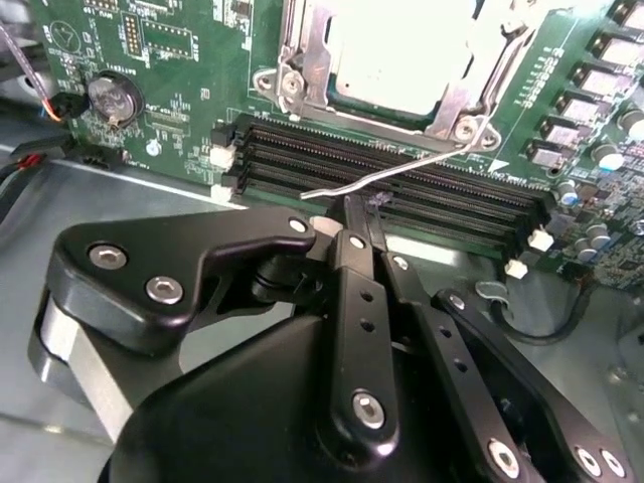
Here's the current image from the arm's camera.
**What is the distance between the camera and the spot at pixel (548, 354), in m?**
0.176

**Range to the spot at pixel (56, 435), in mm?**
123

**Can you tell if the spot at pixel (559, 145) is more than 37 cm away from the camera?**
No

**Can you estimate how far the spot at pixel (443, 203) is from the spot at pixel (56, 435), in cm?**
17.1

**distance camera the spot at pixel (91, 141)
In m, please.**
0.199

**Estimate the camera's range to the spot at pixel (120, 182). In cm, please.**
20.1

